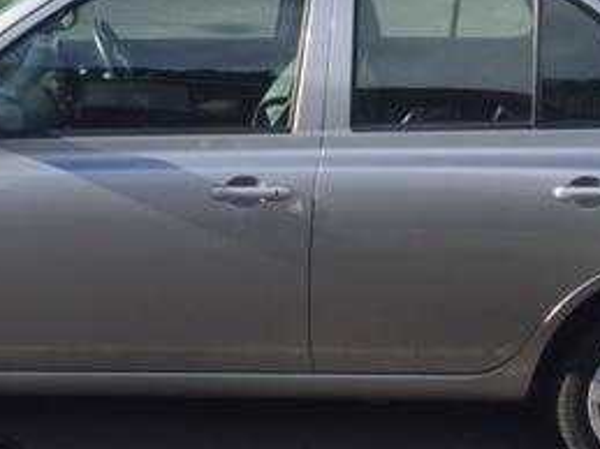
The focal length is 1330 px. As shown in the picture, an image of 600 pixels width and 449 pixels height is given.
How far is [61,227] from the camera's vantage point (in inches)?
143

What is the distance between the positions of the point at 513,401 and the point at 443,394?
0.84 ft

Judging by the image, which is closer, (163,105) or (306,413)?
(163,105)

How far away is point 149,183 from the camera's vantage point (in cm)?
363

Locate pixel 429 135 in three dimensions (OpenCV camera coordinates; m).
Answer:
(0.36, -0.25, 3.72)

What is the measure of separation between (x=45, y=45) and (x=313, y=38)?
763mm

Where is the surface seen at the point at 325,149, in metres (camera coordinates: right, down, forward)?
(0.07, -0.21, 3.67)

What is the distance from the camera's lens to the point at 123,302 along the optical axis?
3.73 meters

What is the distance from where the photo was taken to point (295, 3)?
3.76 meters

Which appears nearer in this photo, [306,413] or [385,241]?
[385,241]

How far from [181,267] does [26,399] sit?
1030 millimetres

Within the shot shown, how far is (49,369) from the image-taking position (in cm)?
384

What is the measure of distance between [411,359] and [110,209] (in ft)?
3.19

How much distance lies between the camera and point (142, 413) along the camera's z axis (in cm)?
436

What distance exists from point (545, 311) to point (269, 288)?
2.58ft

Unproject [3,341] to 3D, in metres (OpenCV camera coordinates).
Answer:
(-0.84, 0.33, 3.79)

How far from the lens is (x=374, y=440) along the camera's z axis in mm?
4265

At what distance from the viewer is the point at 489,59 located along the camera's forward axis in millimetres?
3823

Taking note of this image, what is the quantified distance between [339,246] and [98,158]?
0.71m

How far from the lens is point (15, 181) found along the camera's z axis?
142 inches

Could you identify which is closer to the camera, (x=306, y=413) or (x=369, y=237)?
(x=369, y=237)
